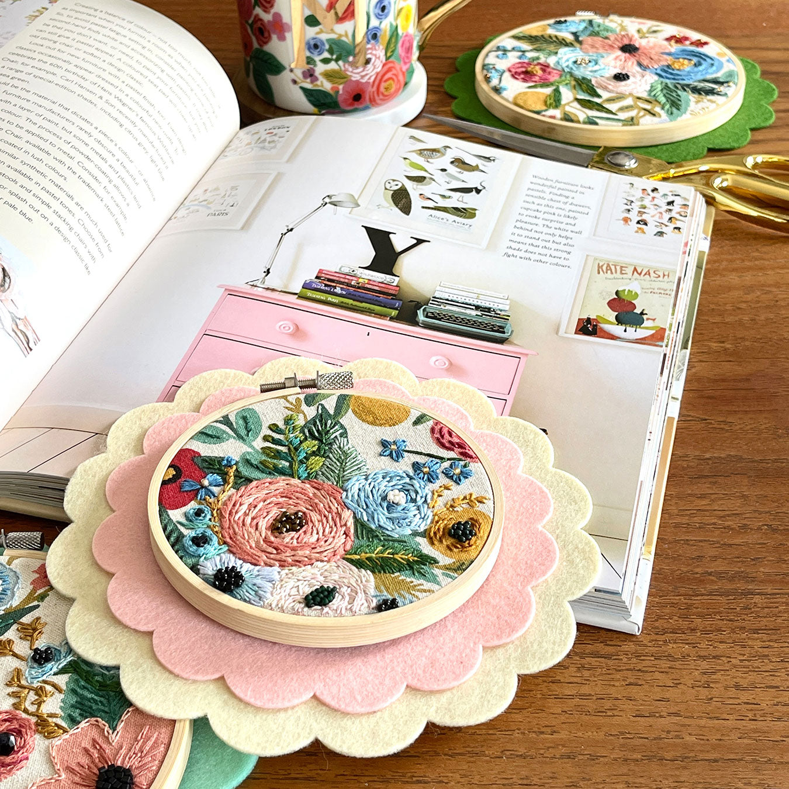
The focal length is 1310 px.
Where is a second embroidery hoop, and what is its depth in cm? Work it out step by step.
Location: (324, 625)
Opposite edges: (151, 533), (501, 533)
Apparent size = 501 - 151 = 350 px
Physical size ~ 10.1 cm
Depth = focal length * physical size / apparent size = 1310 * 10.1 / 350 = 37.8 cm
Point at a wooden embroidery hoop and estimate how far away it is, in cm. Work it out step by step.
Location: (321, 625)
Opposite edges: (154, 556), (485, 577)
Apparent size = sqrt((485 - 154)**2 + (577 - 556)**2) = 332 px
Physical size ~ 9.5 cm
Depth = focal length * physical size / apparent size = 1310 * 9.5 / 332 = 37.5 cm
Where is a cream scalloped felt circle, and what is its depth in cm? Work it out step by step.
Location: (315, 713)
Opposite edges: (63, 591), (592, 583)
Apparent size = sqrt((592 - 63)**2 + (591 - 583)**2) = 529 px
Physical size ~ 15.4 cm
Depth = focal length * physical size / apparent size = 1310 * 15.4 / 529 = 38.1 cm
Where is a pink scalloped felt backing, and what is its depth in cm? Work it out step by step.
Location: (304, 664)
Opposite edges: (108, 591), (532, 594)
Apparent size = sqrt((532 - 108)**2 + (594 - 591)**2) = 424 px
Physical size ~ 12.3 cm
Depth = focal length * physical size / apparent size = 1310 * 12.3 / 424 = 38.0 cm
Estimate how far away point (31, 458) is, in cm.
43.9
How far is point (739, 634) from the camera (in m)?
0.41
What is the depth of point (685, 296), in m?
0.53
